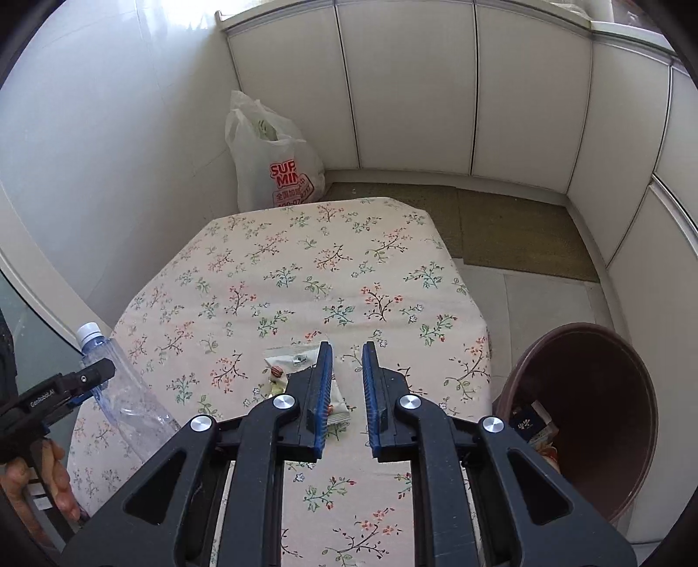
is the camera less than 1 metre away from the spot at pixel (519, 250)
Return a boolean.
true
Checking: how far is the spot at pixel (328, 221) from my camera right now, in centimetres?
It's about 45.7 centimetres away.
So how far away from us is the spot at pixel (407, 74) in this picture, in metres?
Depth: 0.611 metres.
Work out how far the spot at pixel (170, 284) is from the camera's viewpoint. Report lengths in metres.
Around 0.425 metres.
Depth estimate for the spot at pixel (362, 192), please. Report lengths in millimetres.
973 millimetres.
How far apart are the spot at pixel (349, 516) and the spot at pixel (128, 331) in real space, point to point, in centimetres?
Somewhere around 46.0 centimetres.
